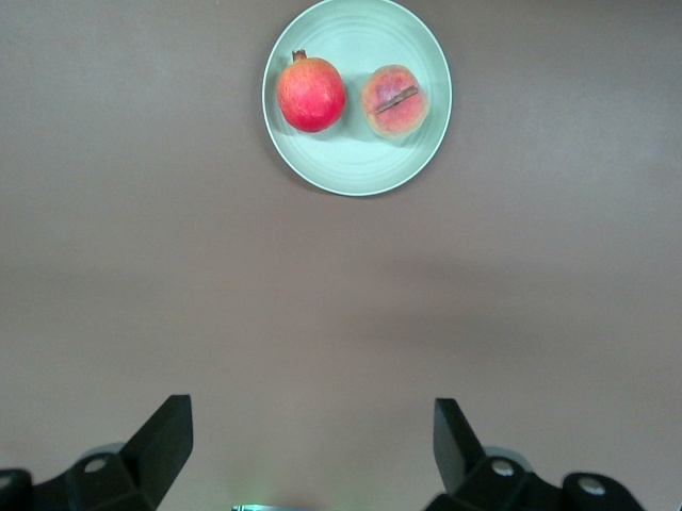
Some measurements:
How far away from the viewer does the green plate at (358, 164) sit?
526 mm.
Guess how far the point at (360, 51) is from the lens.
494 mm.
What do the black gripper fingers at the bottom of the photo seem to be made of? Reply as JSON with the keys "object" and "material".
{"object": "gripper fingers", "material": "plastic or metal"}
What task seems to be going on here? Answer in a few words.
Possibly picking or placing fruit
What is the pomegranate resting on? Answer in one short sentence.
The pomegranate is on a pale green plate.
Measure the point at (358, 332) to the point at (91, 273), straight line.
369 mm.
